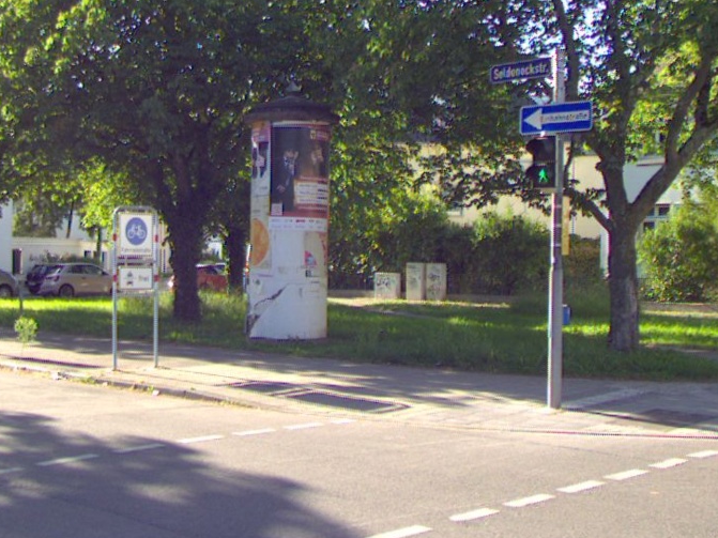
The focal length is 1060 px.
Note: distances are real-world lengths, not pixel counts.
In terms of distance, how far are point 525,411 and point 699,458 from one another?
2.65 metres

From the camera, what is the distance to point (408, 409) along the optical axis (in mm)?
11300

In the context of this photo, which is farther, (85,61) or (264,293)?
(85,61)

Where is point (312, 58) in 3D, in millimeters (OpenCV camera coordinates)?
(-925, -3902, 20568)

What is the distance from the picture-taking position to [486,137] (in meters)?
22.9

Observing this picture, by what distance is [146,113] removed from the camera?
813 inches

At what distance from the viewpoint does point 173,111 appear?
22498 mm

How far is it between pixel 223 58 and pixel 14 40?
486 cm

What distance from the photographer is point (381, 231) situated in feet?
145

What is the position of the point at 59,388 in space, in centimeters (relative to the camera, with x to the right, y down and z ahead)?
(-353, 137, 1218)

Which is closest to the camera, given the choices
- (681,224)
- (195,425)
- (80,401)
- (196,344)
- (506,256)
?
(195,425)

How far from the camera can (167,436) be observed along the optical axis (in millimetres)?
8808

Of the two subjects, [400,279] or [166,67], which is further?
[400,279]

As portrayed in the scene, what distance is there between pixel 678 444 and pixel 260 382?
494 cm

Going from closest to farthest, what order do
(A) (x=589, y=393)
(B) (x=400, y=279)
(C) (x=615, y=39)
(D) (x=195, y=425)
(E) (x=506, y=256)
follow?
1. (D) (x=195, y=425)
2. (A) (x=589, y=393)
3. (C) (x=615, y=39)
4. (E) (x=506, y=256)
5. (B) (x=400, y=279)

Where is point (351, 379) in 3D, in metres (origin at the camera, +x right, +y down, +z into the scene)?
(-0.13, 1.31, 13.25)

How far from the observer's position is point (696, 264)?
120 ft

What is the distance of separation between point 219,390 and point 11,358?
4.83m

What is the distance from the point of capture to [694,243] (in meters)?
36.0

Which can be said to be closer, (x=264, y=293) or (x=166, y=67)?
(x=264, y=293)

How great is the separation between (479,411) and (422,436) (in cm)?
196

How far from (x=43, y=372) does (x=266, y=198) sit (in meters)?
5.40

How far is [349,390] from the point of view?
1245cm
